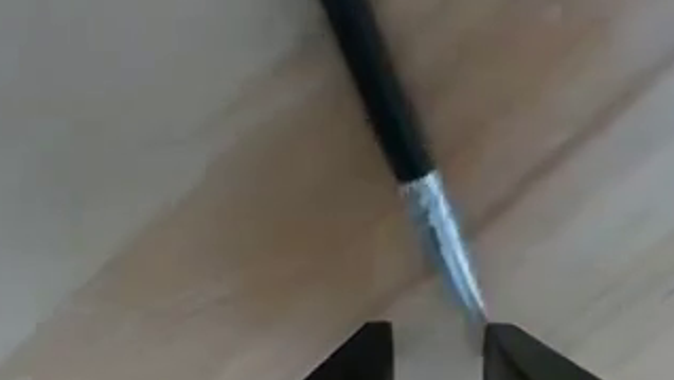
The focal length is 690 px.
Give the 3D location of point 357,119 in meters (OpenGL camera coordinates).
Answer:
(0.003, 0.010, -0.105)

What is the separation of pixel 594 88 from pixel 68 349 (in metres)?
0.09

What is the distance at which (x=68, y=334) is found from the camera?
114mm

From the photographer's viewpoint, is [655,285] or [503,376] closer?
[503,376]

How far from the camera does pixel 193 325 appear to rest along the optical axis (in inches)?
4.47

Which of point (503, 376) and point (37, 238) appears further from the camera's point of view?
point (37, 238)

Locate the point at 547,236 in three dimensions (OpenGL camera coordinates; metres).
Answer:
(0.034, -0.007, -0.109)

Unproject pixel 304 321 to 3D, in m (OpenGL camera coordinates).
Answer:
(-0.005, -0.022, -0.113)

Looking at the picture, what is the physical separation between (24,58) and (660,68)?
9.4 centimetres

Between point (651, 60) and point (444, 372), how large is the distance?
0.195ft

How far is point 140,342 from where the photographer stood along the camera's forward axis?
0.375ft

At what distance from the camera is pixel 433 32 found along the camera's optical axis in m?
0.10

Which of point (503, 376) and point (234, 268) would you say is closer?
point (503, 376)

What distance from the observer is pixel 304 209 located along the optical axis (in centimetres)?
10.8

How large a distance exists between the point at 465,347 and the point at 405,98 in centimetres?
4.3

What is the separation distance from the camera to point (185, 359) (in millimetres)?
115

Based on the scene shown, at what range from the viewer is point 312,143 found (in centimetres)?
10.6

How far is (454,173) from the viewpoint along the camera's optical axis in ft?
0.35

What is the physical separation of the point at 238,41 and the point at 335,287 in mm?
41

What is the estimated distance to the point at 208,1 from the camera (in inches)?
3.99

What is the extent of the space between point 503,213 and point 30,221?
7.4 cm
